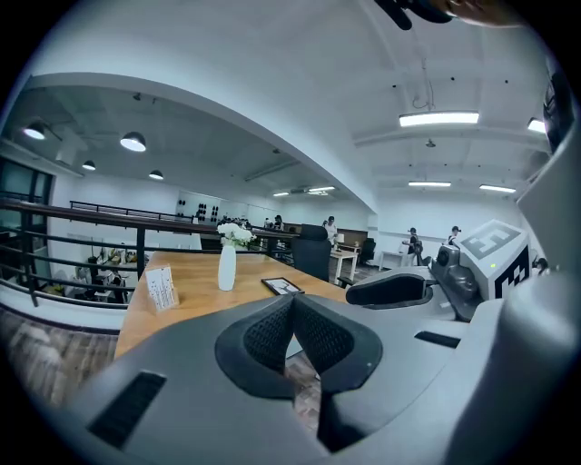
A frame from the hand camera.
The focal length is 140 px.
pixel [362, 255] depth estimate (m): 4.94
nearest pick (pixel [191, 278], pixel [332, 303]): pixel [332, 303]
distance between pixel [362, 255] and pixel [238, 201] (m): 5.79
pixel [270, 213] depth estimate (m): 6.23
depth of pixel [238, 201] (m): 5.98
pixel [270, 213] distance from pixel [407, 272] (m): 6.24
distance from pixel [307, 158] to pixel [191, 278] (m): 2.03
